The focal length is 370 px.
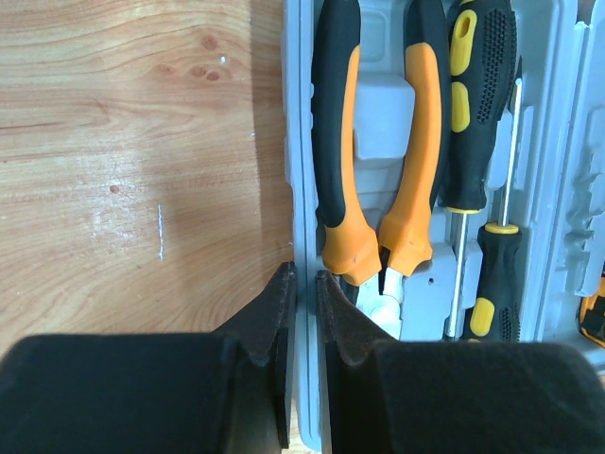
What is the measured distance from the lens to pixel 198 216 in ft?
0.48

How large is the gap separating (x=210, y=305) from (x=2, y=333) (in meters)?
0.08

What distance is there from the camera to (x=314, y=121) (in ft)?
0.43

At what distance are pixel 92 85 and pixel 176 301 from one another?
86mm

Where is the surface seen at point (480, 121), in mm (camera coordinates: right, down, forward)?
(68, -43, 144)

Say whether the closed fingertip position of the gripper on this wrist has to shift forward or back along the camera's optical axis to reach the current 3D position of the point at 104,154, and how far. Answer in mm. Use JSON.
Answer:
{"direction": "back", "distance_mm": 18}

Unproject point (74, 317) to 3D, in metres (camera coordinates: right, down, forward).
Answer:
(-0.091, 0.034, 0.142)

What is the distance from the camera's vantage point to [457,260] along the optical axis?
6.54 inches

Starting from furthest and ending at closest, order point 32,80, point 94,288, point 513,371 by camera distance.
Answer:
point 94,288, point 32,80, point 513,371

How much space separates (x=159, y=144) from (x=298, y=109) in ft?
0.17

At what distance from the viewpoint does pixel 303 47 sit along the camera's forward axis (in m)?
0.12

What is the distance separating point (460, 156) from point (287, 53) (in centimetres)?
8.0

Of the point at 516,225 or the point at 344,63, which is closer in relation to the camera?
the point at 344,63

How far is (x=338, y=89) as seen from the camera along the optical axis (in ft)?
0.41

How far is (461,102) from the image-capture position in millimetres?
143

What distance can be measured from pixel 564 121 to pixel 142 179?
0.594 ft

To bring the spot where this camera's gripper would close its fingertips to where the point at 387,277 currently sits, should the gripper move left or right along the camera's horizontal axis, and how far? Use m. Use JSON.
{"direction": "right", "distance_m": 0.033}

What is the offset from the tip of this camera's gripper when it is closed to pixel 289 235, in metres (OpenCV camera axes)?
(-0.007, -0.016, 0.011)

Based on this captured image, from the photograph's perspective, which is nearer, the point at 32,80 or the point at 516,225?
the point at 32,80

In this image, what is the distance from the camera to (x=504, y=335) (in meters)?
0.17

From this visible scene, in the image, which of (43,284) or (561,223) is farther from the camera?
(561,223)

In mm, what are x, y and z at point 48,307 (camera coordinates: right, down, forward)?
(-99, 29, 139)

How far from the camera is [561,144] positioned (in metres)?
0.17

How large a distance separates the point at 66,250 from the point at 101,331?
36 mm

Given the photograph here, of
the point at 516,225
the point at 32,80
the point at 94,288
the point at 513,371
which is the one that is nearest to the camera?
the point at 513,371

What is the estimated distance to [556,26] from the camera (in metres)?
0.15

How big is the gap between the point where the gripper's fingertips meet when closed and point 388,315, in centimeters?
4.2
